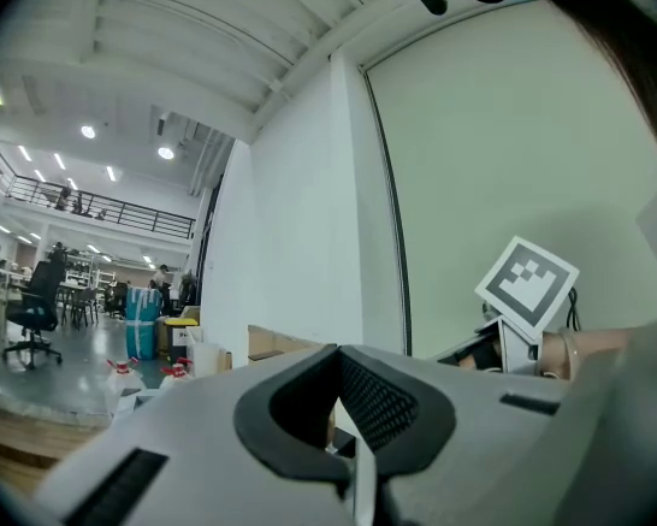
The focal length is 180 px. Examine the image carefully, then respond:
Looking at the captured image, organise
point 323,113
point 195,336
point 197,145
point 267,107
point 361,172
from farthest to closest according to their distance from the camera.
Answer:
point 197,145 → point 195,336 → point 267,107 → point 323,113 → point 361,172

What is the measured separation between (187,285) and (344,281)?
4746 mm

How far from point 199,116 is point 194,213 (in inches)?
198.34

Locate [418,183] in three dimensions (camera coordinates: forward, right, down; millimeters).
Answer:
(593, 331, -296)

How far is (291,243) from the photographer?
2.346 feet

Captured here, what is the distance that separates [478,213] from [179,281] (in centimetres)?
545.3

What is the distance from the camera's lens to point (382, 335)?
0.469 meters

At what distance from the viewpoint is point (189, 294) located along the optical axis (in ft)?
12.079

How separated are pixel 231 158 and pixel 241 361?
9.694 ft

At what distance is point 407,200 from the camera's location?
0.618 meters

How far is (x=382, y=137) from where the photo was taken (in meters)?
0.731

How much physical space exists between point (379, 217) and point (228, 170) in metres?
2.811

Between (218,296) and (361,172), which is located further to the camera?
(218,296)

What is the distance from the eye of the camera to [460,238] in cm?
47.5

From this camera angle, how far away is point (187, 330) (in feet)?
5.316

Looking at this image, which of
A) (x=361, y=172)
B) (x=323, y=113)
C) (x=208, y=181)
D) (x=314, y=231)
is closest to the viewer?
(x=361, y=172)

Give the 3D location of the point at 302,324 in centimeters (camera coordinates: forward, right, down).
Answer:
(58.6, -8.7, 20.5)

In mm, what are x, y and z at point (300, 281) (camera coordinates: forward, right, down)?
(632, -100, 64)

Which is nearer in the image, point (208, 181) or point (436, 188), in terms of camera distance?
point (436, 188)

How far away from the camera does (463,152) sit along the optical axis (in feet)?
1.576

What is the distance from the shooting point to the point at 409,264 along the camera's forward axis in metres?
0.581

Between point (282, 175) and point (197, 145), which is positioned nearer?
point (282, 175)

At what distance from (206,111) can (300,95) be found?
908 mm
